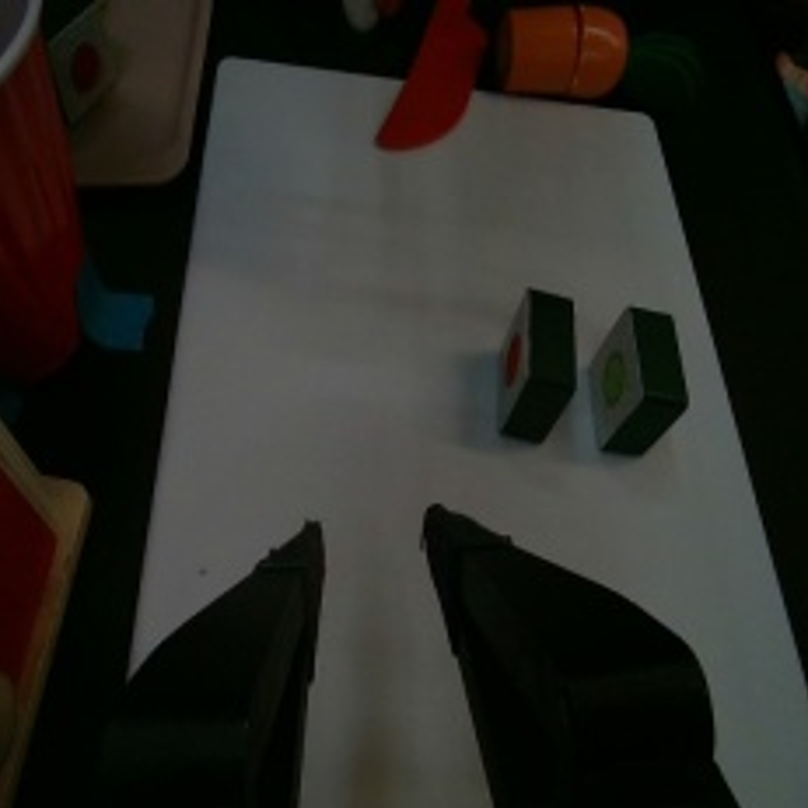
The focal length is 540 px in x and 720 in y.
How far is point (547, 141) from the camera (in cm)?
32.3
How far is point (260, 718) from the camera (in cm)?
7.6
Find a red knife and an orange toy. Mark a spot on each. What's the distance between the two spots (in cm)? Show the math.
Red knife: pixel (431, 82), depth ≈ 32.8 cm
Orange toy: pixel (561, 47), depth ≈ 31.7 cm
Offset across the image ≈ 7.6 cm
Depth offset = 32.8 - 31.7 = 1.1 cm
Distance = √(offset across the image² + depth offset²) = √(7.6² + 1.1²) = 7.7 cm
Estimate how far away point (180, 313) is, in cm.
25.5
